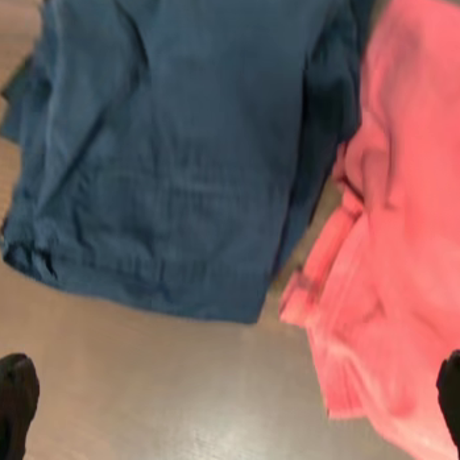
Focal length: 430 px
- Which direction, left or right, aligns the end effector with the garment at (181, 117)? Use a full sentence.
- Measured against the claw, the garment at (181, 117) lies left.
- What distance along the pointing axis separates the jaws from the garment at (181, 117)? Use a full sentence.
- For the fingertips to be even with the garment at (181, 117), the arm must advance 254 mm.
